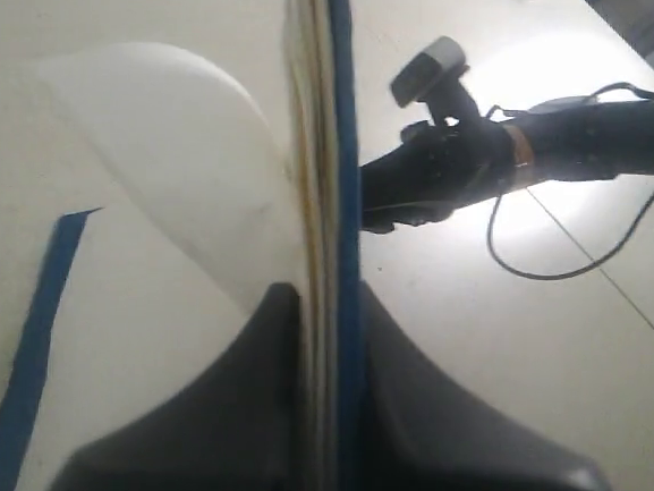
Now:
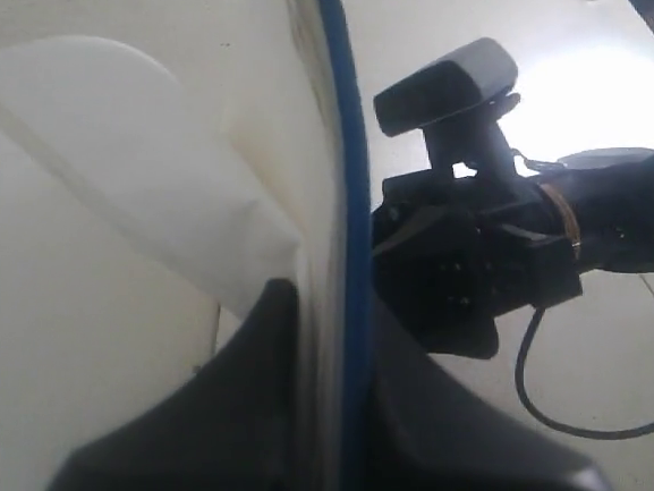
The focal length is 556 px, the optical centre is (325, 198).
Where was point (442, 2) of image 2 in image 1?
[380, 32]
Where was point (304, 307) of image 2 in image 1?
on the gripper
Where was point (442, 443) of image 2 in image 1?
on the gripper
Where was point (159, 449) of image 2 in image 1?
on the gripper
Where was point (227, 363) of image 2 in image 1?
on the gripper
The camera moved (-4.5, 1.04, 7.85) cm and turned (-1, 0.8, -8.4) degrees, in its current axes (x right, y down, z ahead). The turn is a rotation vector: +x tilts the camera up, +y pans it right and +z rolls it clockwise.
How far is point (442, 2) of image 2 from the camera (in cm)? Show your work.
In image 1: (380, 32)
Lens distortion: small
Without the rotation = (380, 32) rotated by (1, -0.8, 8.4) degrees = (397, 31)
Parallax in x = 397 - 442 = -45 px
Pixels from centre = 397 - 325 = 72 px
Depth = (focal length * move right - pixels from centre * move ahead) / parallax = (556 * (-4.5) - 72 * 7.85) / (-45) = (-2502 - 565.2) / (-45) = -3067.2 / (-45) = 68.2 cm
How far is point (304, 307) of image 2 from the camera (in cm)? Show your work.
In image 1: it moves with the camera, so can't triangulate
Depth by eye ~ 10.1 cm
